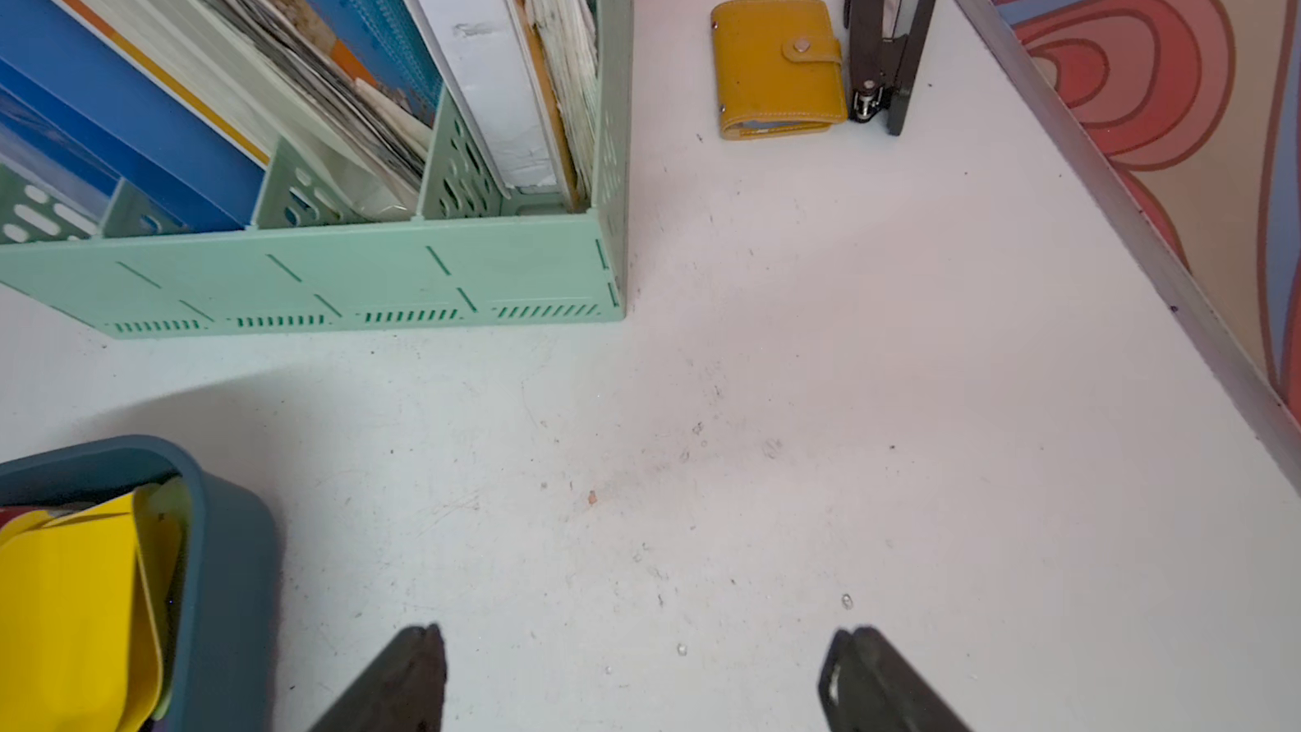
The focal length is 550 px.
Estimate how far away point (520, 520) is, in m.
0.282
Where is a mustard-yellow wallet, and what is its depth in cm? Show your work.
Pixel: (776, 47)
Endpoints: (716, 71), (841, 60)
Size in pixels = sqrt((841 - 716)^2 + (71 - 60)^2) = 125 px
True size: about 8.4 cm
Depth = focal length * true size / size in pixels = 550 * 8.4 / 125 = 37.0 cm
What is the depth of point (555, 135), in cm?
28.7
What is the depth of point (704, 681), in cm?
24.8
